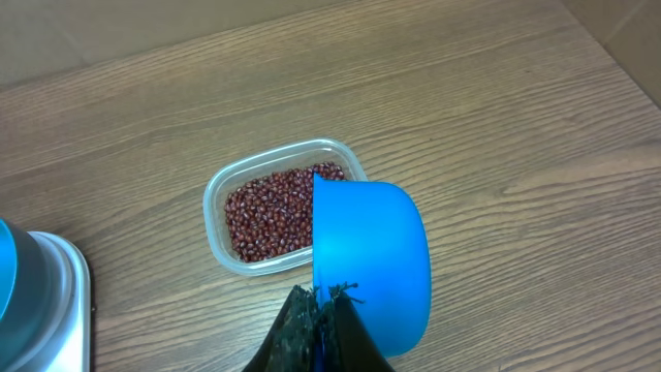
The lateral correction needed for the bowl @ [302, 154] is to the left.
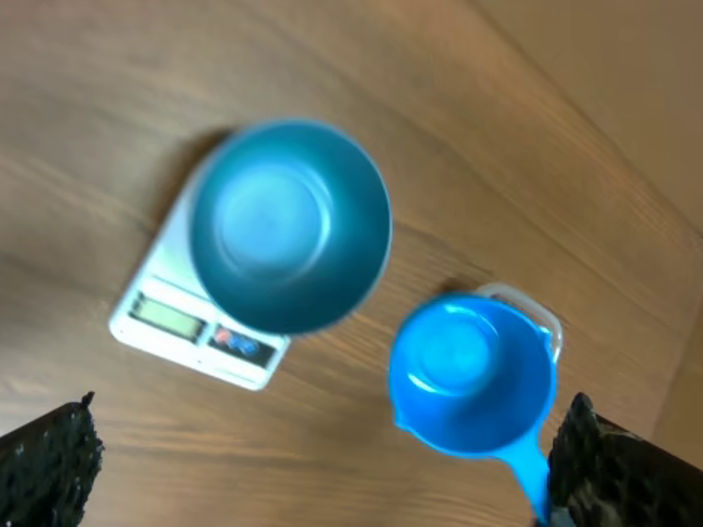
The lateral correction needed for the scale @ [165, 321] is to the left.
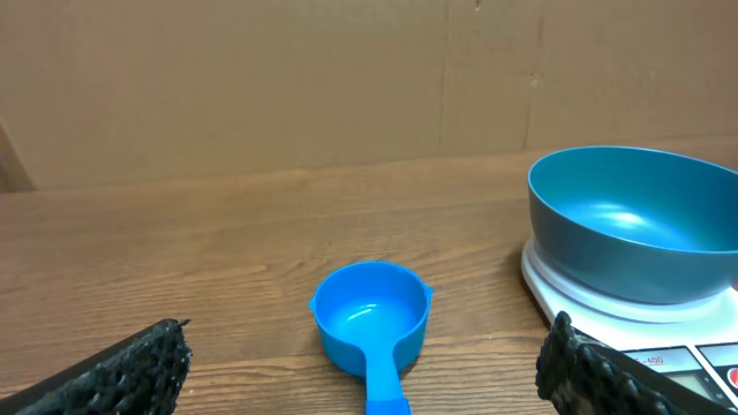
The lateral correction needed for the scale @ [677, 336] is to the right.
